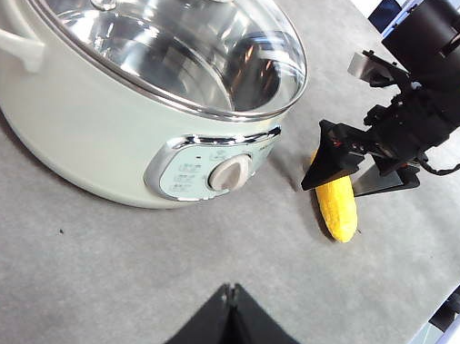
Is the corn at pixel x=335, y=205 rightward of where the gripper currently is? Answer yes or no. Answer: Yes
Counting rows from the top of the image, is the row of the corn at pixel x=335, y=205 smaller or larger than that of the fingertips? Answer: Smaller
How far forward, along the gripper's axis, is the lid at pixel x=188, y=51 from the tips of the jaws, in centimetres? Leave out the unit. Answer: 36.2
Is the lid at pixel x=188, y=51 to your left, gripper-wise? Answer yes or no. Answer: Yes
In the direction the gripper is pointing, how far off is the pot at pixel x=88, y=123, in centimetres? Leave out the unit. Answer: 17.1
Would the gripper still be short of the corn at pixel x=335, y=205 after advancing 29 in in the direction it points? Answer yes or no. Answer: No
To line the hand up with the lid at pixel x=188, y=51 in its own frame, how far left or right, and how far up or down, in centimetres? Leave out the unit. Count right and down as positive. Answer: -4.5, -8.1
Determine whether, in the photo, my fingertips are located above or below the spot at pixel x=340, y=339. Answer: Above
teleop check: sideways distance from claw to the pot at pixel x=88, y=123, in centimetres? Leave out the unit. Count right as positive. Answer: -9.7
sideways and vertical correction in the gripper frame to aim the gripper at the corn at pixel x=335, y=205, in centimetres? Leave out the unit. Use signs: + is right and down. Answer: 11.9, 8.3
